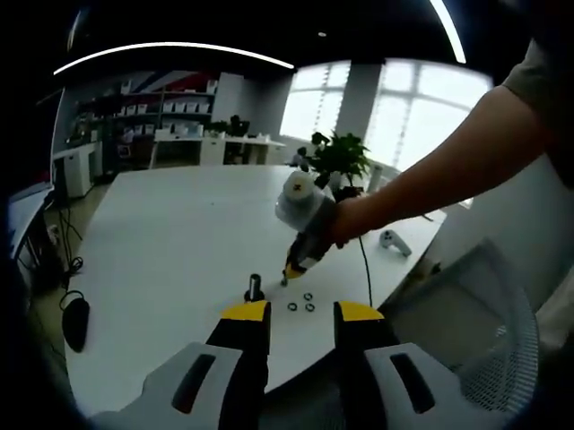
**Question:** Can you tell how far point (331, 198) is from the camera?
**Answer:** Point (331, 198) sits about 261 mm away.

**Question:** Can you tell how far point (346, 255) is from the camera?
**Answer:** Point (346, 255) sits about 529 mm away.

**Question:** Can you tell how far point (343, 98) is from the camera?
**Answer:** Point (343, 98) sits about 2968 mm away.

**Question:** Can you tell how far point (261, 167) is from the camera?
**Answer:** Point (261, 167) sits about 1270 mm away.

